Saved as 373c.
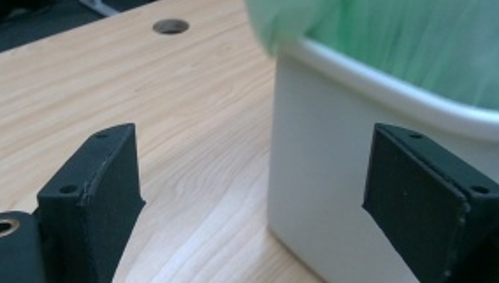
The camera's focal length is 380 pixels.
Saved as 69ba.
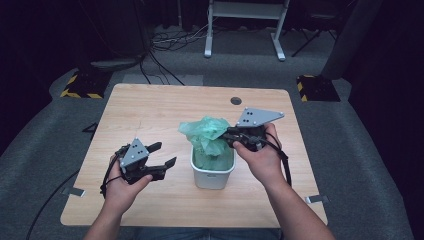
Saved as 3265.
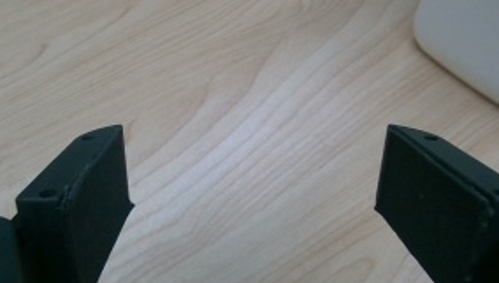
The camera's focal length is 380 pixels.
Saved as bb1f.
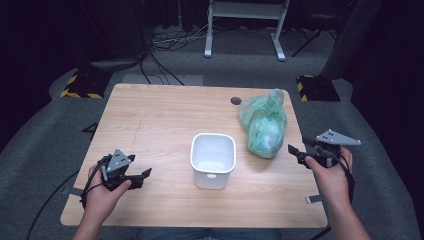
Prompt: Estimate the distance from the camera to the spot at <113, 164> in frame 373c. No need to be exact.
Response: From where the picture was taken, the spot at <113, 164> in frame 373c is about 8 centimetres away.

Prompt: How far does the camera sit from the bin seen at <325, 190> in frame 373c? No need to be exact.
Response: Seen from the camera, the bin seen at <325, 190> in frame 373c lies at a depth of 20 centimetres.

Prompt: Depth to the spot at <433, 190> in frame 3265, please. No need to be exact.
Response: Looking through the camera, the spot at <433, 190> in frame 3265 is about 9 centimetres away.

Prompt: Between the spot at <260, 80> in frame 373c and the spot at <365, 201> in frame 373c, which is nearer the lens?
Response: Between the spot at <260, 80> in frame 373c and the spot at <365, 201> in frame 373c, the nearer to the camera turns out to be the spot at <365, 201> in frame 373c.

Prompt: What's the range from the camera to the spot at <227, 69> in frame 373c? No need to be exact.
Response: The estimated depth of the spot at <227, 69> in frame 373c from the camera is 44 centimetres.

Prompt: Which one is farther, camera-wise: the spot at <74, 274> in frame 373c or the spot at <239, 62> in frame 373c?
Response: Comparing how far the spot at <74, 274> in frame 373c and the spot at <239, 62> in frame 373c are from the camera, the farther is the spot at <239, 62> in frame 373c.

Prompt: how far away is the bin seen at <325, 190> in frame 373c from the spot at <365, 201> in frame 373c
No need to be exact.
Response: Measured point to point, the spot at <365, 201> in frame 373c and the bin seen at <325, 190> in frame 373c are 9 centimetres apart.

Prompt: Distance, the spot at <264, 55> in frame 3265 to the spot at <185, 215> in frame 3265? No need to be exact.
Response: The spot at <264, 55> in frame 3265 and the spot at <185, 215> in frame 3265 sit about 12 centimetres from each other.

